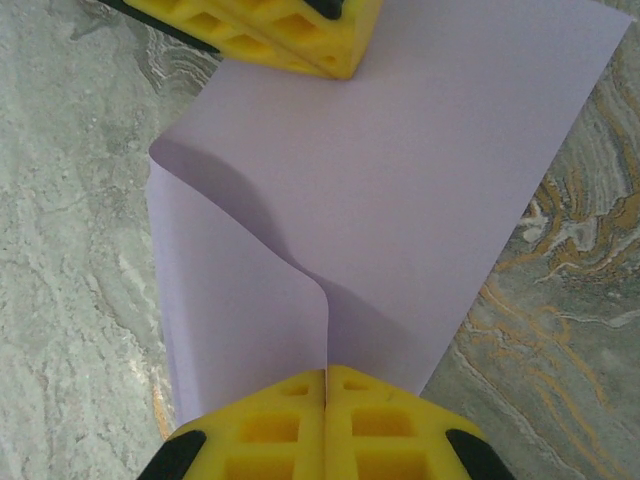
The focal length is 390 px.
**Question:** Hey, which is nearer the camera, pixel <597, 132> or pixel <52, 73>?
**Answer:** pixel <597, 132>

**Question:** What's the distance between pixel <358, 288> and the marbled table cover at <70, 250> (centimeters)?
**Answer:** 8.9 centimetres

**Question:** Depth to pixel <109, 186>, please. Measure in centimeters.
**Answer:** 12.0 centimetres

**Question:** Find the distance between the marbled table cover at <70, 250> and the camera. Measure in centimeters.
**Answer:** 11.9 centimetres

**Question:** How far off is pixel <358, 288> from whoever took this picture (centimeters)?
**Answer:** 10.2 centimetres

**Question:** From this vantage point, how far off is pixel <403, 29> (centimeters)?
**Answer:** 11.1 centimetres

